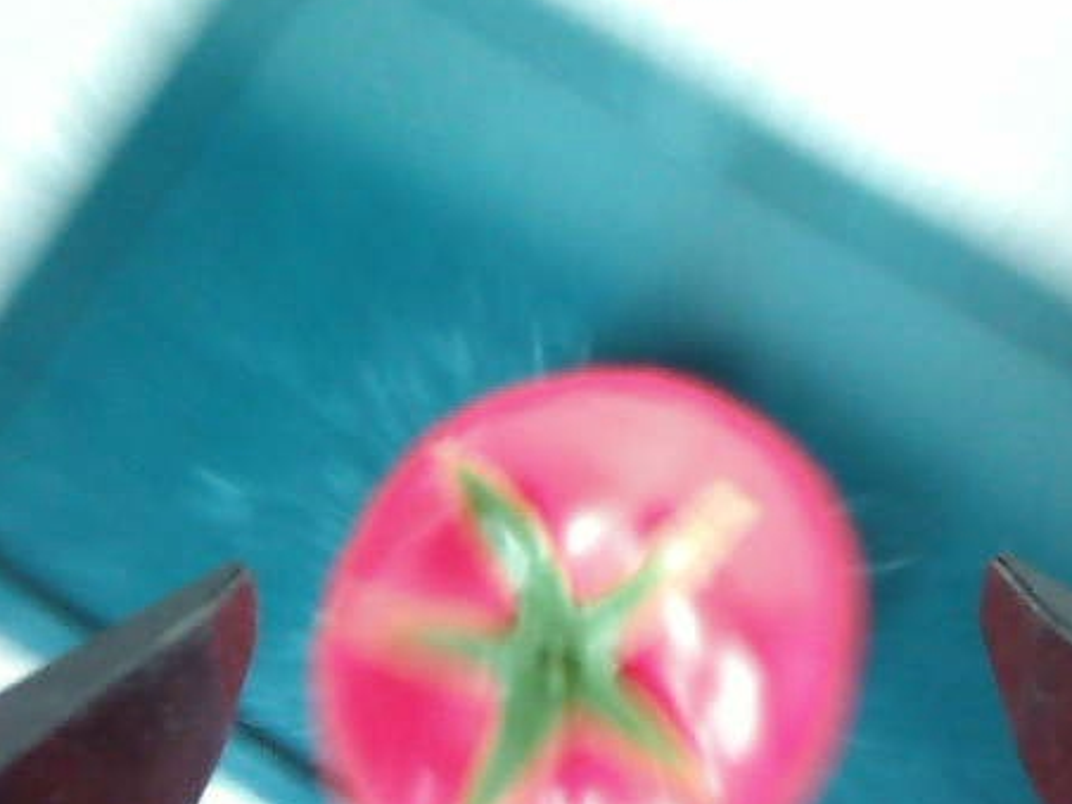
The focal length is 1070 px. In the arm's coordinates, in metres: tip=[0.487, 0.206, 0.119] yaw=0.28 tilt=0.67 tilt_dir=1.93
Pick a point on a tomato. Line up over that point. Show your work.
Tomato: pixel (586, 636)
Where the gripper would land: (633, 602)
Offset right in the image ≈ -0.005 m
Offset up in the image ≈ -0.004 m
Image right, in the arm's axes = (cos(yaw), sin(yaw)) = (cos(0.28), sin(0.28)) = (0.961, 0.276)
Image up, in the arm's axes = (-sin(yaw), cos(yaw)) = (-0.276, 0.961)
Move = offset right * image right + offset up * image up = -0.005 * (0.961, 0.276) + (-0.004) * (-0.276, 0.961) = (-0.004, -0.005) m
Target = tip + move = (0.487, 0.206) + (-0.004, -0.005) = (0.483, 0.201) m
Length of the move = sqrt((-0.004)^2 + (-0.005)^2) = 0.006 m
Lined up before moving (within 0.02 m)? 0.006 < 0.02, so yes
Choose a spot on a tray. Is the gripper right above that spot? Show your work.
Tray: pixel (198, 366)
Where the gripper would land: (633, 602)
Offset right in the image ≈ -0.085 m
Offset up in the image ≈ 0.046 m
Image right, in the arm's axes = (cos(yaw), sin(yaw)) = (cos(0.28), sin(0.28)) = (0.961, 0.276)
Image up, in the arm's axes = (-sin(yaw), cos(yaw)) = (-0.276, 0.961)
Move = offset right * image right + offset up * image up = -0.085 * (0.961, 0.276) + 0.046 * (-0.276, 0.961) = (-0.094, 0.021) m
Target = tip + move = (0.487, 0.206) + (-0.094, 0.021) = (0.393, 0.227) m
Length of the move = sqrt((-0.094)^2 + 0.021^2) = 0.096 m
Lined up (within 0.02 m)? 0.096 >= 0.02, so no
